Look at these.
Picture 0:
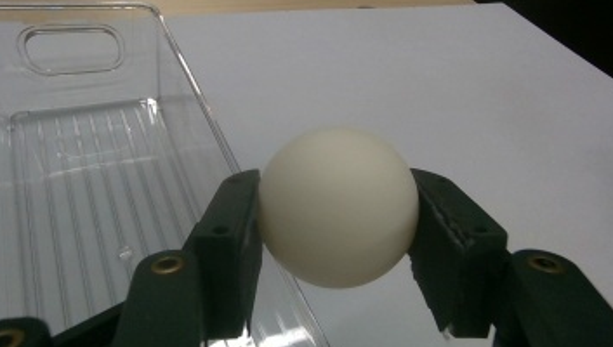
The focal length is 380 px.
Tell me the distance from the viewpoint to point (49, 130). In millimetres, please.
239
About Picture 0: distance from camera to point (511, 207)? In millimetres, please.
301
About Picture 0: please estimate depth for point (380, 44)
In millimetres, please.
426
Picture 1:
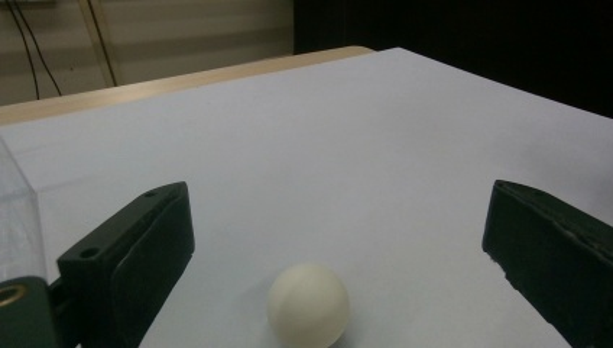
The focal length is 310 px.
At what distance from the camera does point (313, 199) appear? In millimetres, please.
245
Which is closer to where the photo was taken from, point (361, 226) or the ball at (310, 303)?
ball at (310, 303)
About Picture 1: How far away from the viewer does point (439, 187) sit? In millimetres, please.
268
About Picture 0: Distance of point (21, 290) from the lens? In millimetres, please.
175
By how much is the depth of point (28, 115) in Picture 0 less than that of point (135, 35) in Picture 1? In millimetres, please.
1029
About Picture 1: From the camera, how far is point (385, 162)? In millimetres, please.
294
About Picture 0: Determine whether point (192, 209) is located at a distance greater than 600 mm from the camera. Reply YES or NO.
NO
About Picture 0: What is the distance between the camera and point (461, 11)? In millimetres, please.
546
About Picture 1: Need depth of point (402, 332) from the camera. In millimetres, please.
167
